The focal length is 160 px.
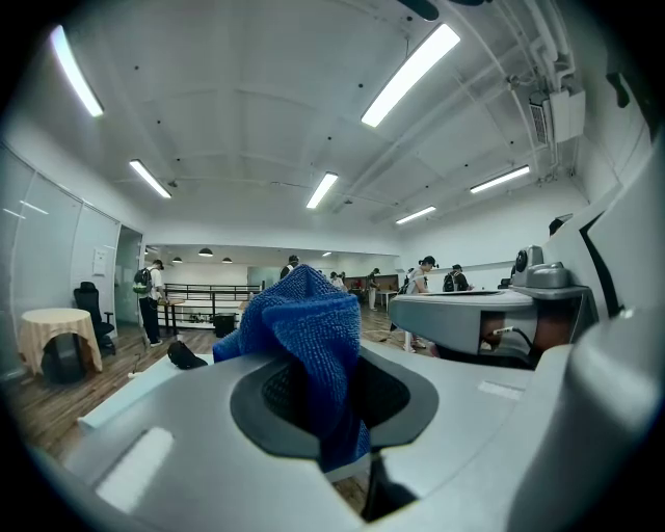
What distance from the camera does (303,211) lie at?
4.30 m

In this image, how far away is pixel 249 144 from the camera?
2.21m

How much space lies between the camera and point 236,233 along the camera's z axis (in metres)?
3.49

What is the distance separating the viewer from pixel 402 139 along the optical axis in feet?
6.83

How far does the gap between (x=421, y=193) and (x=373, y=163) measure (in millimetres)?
1647

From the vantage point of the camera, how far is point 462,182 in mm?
2813

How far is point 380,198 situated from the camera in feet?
12.90

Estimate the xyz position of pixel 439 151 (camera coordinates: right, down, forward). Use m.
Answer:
(1.967, -2.057, 2.176)

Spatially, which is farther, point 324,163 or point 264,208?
point 264,208

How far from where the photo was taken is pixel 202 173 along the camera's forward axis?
2559 mm

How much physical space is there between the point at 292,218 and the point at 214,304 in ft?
9.76

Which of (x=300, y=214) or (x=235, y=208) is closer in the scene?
(x=235, y=208)

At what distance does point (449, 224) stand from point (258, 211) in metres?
5.55

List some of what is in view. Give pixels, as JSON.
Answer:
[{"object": "cloth", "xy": [302, 327]}]

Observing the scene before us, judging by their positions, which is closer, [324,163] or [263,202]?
[324,163]

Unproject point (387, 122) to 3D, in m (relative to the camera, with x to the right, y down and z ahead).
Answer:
(0.852, -2.179, 1.855)

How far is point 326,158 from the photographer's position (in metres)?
2.71

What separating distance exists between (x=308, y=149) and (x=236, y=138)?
128.4 centimetres
